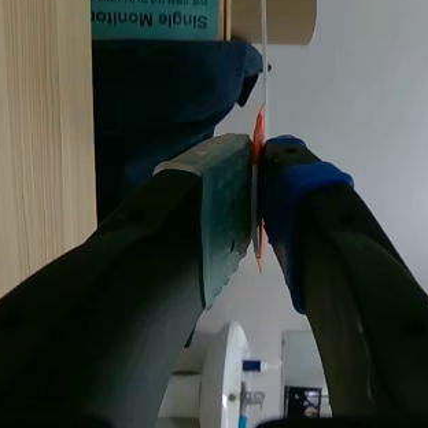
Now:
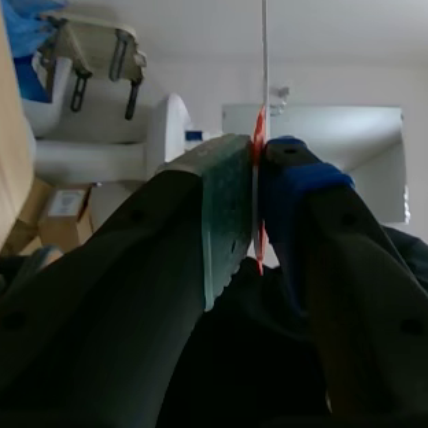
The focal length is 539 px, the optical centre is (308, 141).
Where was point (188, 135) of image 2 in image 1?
[246, 365]
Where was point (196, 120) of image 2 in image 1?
[254, 348]
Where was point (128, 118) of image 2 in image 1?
[186, 344]
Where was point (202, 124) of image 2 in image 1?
[260, 353]
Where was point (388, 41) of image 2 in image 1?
out of view
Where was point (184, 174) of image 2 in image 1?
on the gripper
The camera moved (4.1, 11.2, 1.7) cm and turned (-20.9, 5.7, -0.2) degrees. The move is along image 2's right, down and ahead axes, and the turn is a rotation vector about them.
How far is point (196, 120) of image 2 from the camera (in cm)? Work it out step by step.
Same point in image 1: (254, 348)
Lens distortion: small
Corrected for the turn = (254, 348) rotated by (20.9, -5.7, 0.2) degrees = (204, 143)
Shift in y = 143 - 120 = 23 px
Pixels from centre = 143 - 141 = 2 px
Depth = (focal length * move down - pixels from centre * move ahead) / shift = (539 * 11.2 - 2 * 1.7) / 23 = (6036.8 - 3.4) / 23 = 6033.4 / 23 = 262.3 cm
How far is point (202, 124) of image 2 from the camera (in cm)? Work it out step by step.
Same point in image 1: (260, 353)
Lens distortion: small
Corrected for the turn = (260, 353) rotated by (20.9, -5.7, 0.2) degrees = (210, 147)
Shift in y = 147 - 124 = 23 px
Pixels from centre = 147 - 141 = 6 px
Depth = (focal length * move down - pixels from centre * move ahead) / shift = (539 * 11.2 - 6 * 1.7) / 23 = (6036.8 - 10.2) / 23 = 6026.6 / 23 = 262.0 cm
